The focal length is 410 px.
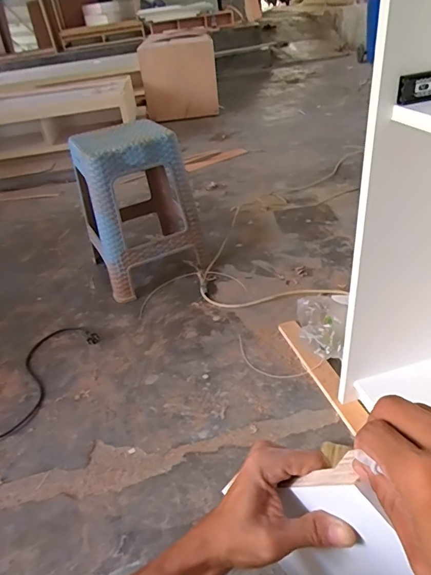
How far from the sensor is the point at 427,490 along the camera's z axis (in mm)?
176

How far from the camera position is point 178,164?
1.213m

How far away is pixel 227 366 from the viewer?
104.7 cm

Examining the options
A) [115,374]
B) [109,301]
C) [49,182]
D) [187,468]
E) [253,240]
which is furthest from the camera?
[49,182]

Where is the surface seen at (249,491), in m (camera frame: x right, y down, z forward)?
(0.028, 0.165, 0.328)

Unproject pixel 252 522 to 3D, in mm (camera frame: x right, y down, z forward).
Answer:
(29, 184, 318)

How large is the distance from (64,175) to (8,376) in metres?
1.489

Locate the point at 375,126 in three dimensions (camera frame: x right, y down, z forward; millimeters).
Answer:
(220, -221, 557)

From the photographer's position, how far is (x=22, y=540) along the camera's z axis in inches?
29.22

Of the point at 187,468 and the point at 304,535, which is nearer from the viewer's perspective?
the point at 304,535

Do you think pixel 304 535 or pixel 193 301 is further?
pixel 193 301

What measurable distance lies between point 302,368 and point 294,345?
8.0cm

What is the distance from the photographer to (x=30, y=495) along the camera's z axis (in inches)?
32.04

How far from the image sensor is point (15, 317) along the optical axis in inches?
51.40

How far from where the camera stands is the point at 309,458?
1.079 ft

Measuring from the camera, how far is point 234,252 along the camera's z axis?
148.3 centimetres

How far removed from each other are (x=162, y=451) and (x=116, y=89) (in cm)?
240.3

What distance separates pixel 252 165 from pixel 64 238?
1013 mm

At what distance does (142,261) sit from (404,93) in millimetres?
909

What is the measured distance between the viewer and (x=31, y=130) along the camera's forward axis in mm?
2541

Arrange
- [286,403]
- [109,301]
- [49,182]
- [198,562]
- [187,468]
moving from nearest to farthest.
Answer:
[198,562] < [187,468] < [286,403] < [109,301] < [49,182]

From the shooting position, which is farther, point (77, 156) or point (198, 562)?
point (77, 156)

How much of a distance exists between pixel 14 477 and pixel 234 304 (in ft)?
2.344
